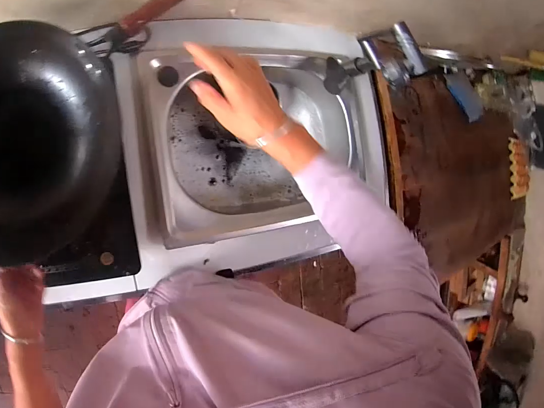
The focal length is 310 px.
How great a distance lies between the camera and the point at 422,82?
809mm

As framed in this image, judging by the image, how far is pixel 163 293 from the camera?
50.4cm

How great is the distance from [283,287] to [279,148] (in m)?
1.178

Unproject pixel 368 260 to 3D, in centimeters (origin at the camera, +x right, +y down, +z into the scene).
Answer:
(10.6, 5.9, 31.7)

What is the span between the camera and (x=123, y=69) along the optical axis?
0.433 m

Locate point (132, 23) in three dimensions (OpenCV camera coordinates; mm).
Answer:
(-157, -225, 301)

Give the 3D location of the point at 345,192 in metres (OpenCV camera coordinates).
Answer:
(0.077, -0.012, 0.314)

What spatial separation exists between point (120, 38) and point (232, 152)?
1.227 ft

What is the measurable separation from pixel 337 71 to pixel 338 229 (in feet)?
1.156

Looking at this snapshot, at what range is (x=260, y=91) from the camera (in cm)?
30.6

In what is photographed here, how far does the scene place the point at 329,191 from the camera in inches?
12.57

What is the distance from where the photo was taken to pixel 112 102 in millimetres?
395

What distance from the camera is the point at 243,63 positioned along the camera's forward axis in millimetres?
312

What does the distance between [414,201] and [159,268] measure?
2.253ft

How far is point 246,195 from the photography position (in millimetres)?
673

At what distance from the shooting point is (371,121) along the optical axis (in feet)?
2.310
